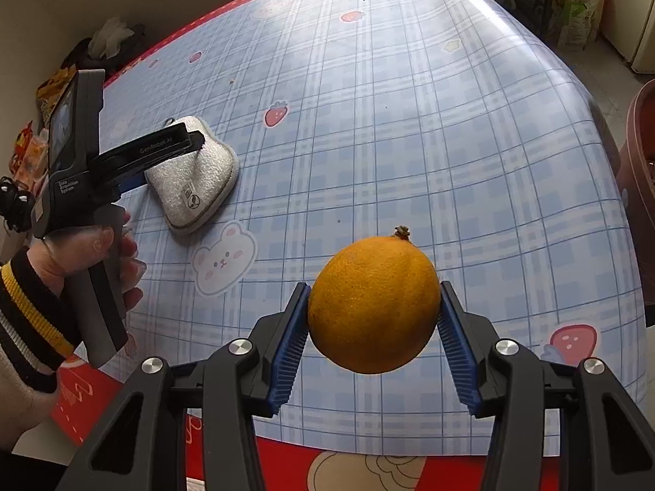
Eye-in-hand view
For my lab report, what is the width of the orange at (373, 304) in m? 0.049 m
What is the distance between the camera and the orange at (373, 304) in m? 0.094 m
